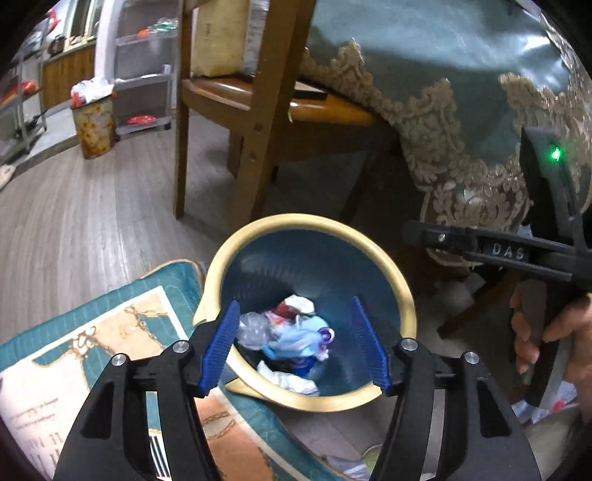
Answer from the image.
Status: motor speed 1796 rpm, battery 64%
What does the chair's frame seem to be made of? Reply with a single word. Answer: Wood
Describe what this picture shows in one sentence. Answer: A gripper with two blue-tipped fingers is held over a bin with some trash in it, next to a colorful mat, a chair and a table with a lace-edged cloth, while a hand holds a black device on the right.
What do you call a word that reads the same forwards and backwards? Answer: A palindrome
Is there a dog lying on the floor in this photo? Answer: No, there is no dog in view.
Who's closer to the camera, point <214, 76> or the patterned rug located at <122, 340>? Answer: That would be the patterned rug located at <122, 340>.
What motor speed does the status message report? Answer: 1796 rpm
